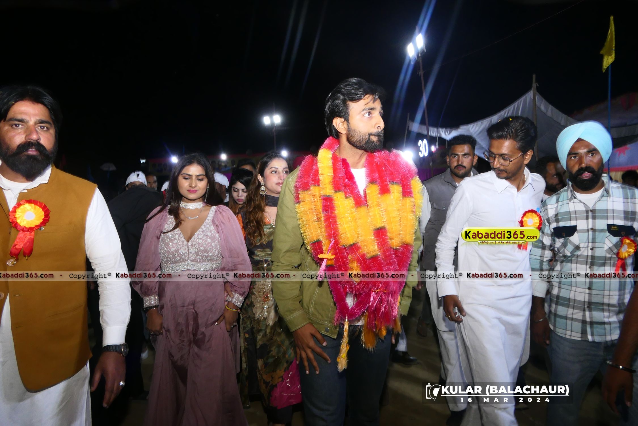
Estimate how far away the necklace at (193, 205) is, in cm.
214.0
